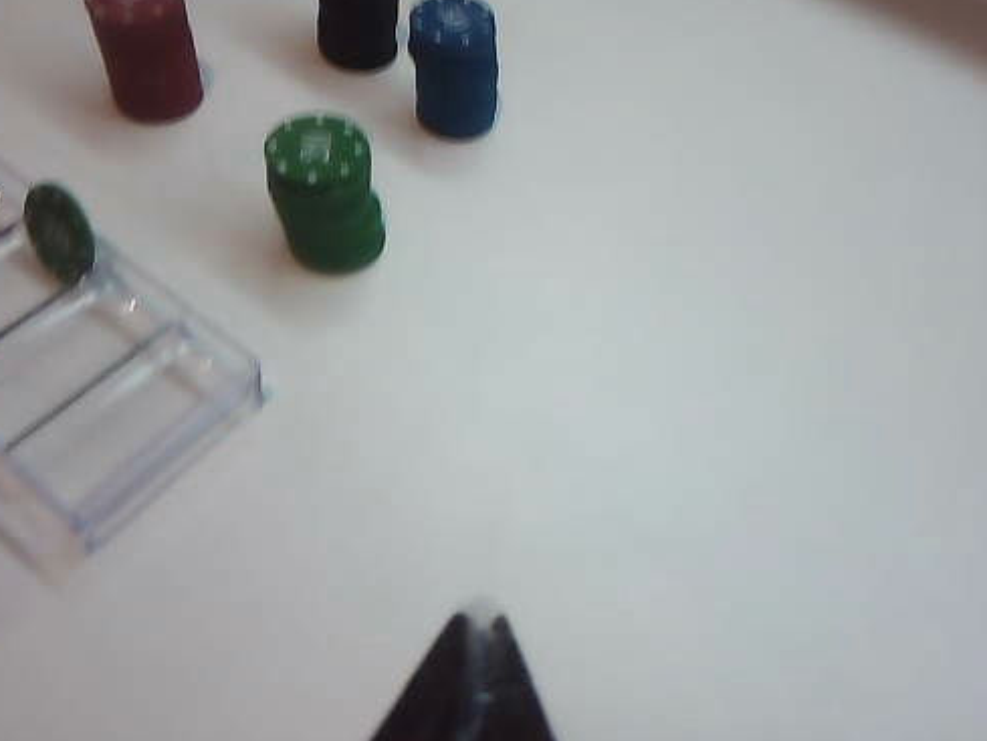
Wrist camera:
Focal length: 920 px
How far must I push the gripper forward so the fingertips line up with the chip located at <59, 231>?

Approximately 9.2 in.

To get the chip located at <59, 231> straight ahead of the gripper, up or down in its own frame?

Down.

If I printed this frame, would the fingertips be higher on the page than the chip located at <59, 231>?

No.

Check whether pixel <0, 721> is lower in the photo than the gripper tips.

Yes.

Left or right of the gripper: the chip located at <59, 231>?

Left.

